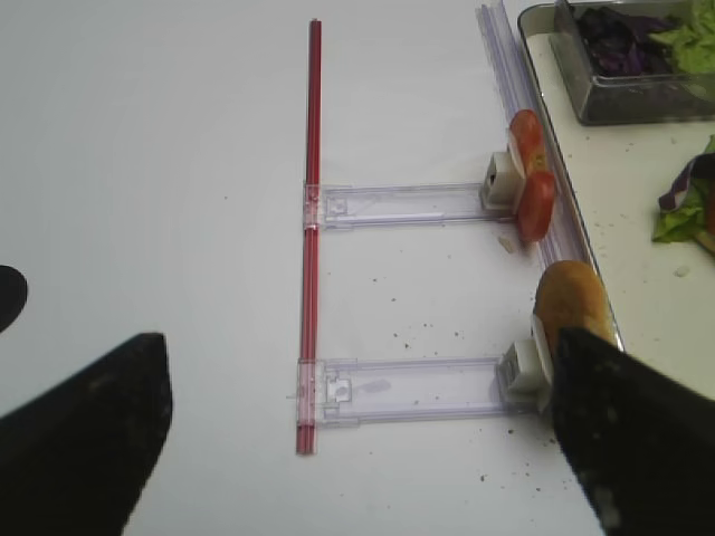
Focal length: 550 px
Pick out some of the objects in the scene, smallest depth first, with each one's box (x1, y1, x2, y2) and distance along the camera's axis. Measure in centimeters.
- bread roll: [534, 261, 616, 356], 27.4 cm
- white plastic block: [503, 339, 545, 395], 28.8 cm
- red rod: [296, 20, 322, 456], 31.9 cm
- red tomato slice: [516, 171, 555, 242], 34.5 cm
- red tomato slice: [509, 109, 547, 176], 36.8 cm
- white plastic block: [482, 152, 525, 213], 37.3 cm
- black round object: [0, 266, 28, 333], 37.7 cm
- purple cabbage: [658, 153, 715, 212], 38.6 cm
- clear plastic rail: [304, 183, 513, 230], 40.8 cm
- clear plastic container: [551, 0, 715, 125], 42.2 cm
- purple cabbage: [576, 8, 677, 77], 48.4 cm

